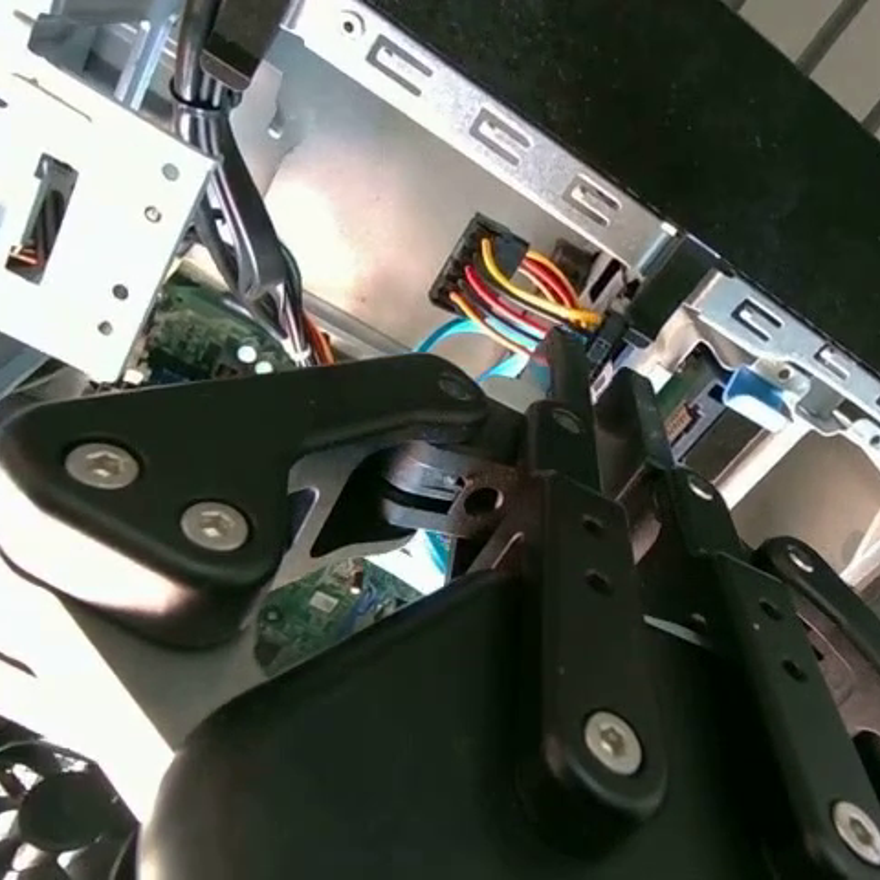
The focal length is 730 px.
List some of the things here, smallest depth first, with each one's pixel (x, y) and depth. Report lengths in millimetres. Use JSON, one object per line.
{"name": "silver metal bracket", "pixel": [351, 37], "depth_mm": 128}
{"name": "blue plastic latch", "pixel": [747, 393], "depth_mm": 180}
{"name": "black cable bundle", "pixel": [233, 222], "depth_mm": 189}
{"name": "green circuit board", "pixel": [675, 402], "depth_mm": 199}
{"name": "blue cable", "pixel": [365, 602], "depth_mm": 391}

